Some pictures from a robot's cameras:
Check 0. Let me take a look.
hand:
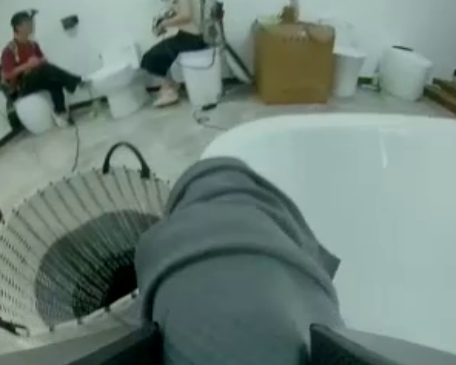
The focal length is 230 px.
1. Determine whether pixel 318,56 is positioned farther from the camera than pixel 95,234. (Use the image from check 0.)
yes
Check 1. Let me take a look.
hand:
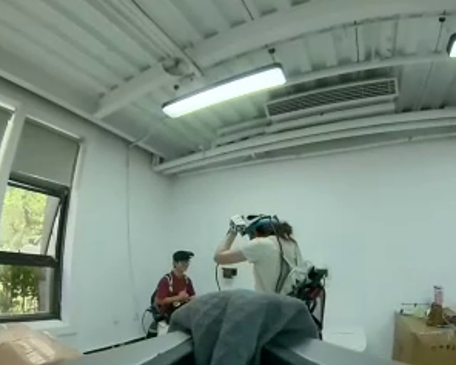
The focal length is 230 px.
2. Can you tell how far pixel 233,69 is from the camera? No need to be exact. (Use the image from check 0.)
approx. 2.5 m
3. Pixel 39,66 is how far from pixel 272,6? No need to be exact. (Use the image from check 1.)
approx. 2.2 m
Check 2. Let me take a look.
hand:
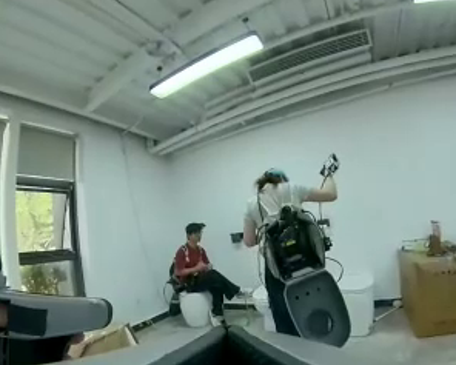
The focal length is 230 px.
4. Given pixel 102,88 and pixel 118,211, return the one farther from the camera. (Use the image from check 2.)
pixel 118,211
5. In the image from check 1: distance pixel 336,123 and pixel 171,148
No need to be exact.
approx. 2.4 m
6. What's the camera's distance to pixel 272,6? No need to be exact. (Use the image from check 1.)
approx. 1.5 m
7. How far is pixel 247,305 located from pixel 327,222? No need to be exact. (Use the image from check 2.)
approx. 1.5 m
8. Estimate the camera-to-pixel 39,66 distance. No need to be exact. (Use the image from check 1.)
approx. 1.8 m
